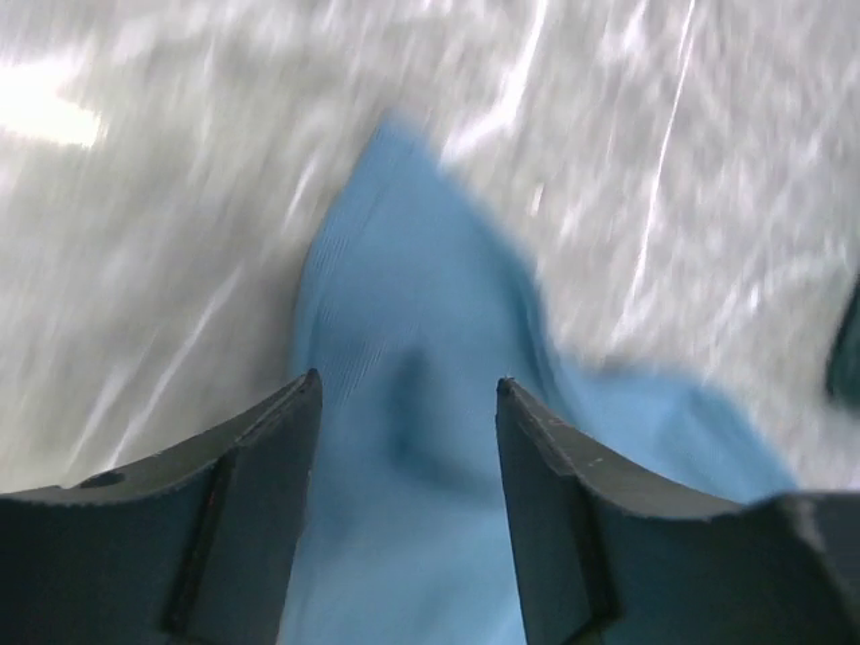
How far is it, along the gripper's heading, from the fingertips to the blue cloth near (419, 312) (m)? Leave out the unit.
0.061
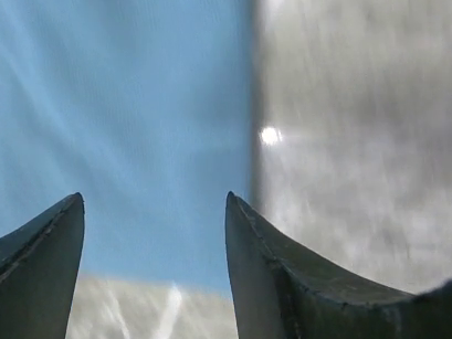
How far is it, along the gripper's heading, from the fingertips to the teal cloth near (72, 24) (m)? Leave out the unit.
0.103
